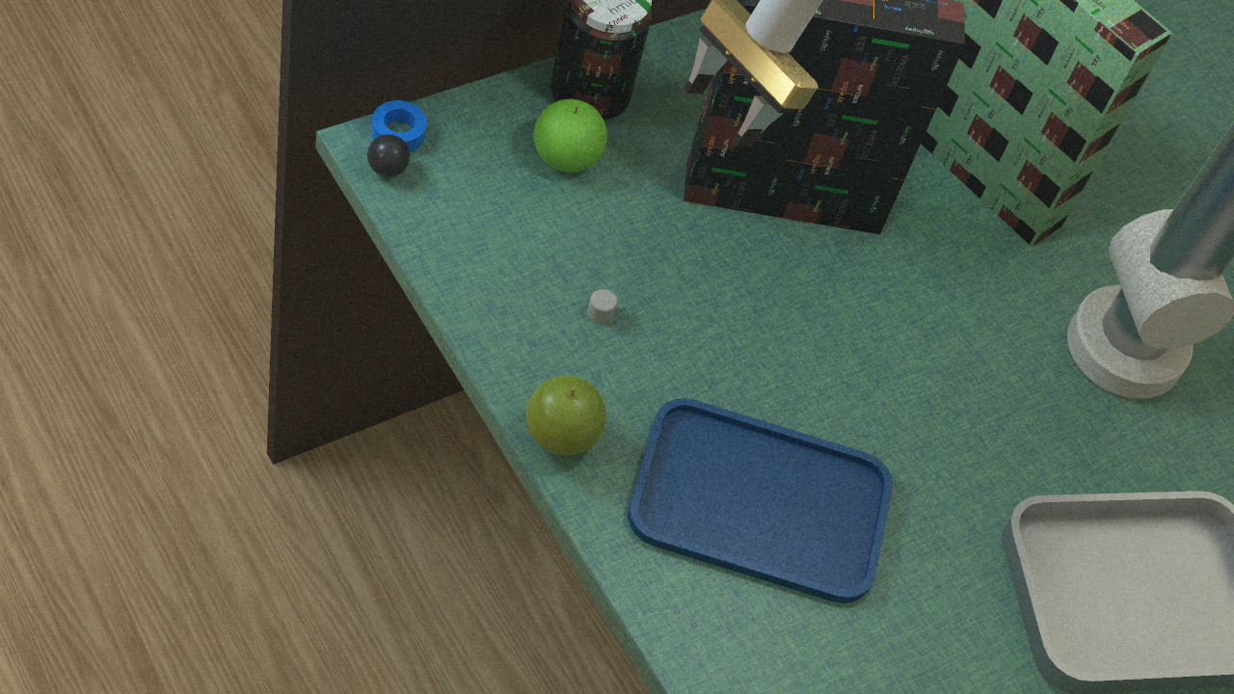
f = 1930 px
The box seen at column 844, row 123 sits 1.88 m from the camera.
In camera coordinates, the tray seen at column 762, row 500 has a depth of 1.80 m.
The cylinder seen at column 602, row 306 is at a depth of 1.87 m.
